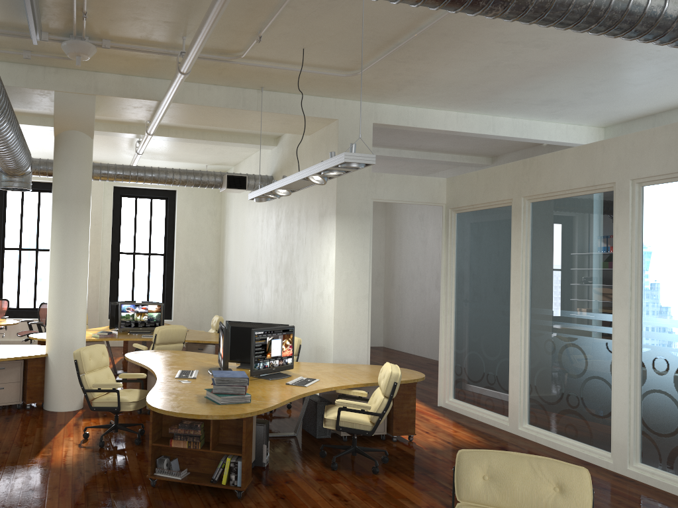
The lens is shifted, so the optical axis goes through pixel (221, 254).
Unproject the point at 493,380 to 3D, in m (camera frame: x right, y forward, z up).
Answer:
(3.61, 7.79, -1.67)

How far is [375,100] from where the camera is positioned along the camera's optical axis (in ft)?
27.8

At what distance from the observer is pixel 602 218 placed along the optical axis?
6.27m

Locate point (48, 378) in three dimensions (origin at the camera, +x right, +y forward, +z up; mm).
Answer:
(-2291, 7746, -1638)

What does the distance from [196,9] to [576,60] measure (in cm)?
441

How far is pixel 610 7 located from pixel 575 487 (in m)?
2.60

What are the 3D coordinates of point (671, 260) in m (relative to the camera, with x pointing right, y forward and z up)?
(4.23, 5.52, -0.06)

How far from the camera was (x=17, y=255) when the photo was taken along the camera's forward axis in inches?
795

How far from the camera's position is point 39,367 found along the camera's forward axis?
7.80 metres

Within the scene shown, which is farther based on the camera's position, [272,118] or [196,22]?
[272,118]

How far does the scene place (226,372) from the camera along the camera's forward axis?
5394mm

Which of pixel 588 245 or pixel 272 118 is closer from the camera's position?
pixel 588 245

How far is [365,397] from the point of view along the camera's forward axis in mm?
6755

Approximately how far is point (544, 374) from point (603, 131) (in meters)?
4.91

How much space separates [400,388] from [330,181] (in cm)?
325

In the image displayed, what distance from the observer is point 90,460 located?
5.76 meters

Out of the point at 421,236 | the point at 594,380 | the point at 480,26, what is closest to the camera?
the point at 480,26

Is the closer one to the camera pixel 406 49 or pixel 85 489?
pixel 85 489

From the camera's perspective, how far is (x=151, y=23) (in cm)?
607

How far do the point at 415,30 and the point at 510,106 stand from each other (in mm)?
3361

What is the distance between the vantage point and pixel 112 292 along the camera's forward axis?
14.6 metres

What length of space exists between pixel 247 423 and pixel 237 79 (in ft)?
15.3

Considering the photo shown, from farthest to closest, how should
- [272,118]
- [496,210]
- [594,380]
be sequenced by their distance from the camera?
[272,118] → [496,210] → [594,380]
